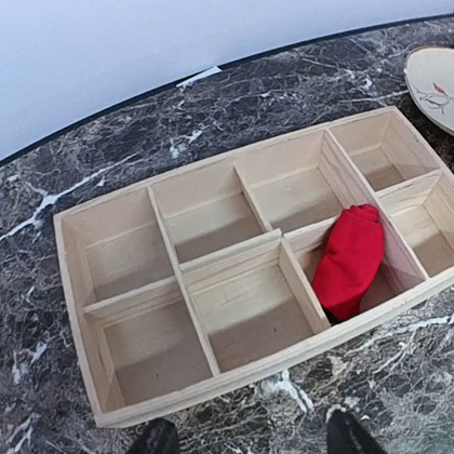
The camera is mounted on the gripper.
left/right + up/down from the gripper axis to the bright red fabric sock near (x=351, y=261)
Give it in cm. 7.3 cm right / 3.5 cm down.
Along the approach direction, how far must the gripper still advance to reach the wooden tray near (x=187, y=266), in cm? Approximately 14.7 cm.
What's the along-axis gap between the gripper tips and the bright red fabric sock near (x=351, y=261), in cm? Approximately 16.5 cm.
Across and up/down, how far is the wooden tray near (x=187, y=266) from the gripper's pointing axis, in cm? 3.9 cm left / 2.9 cm down.
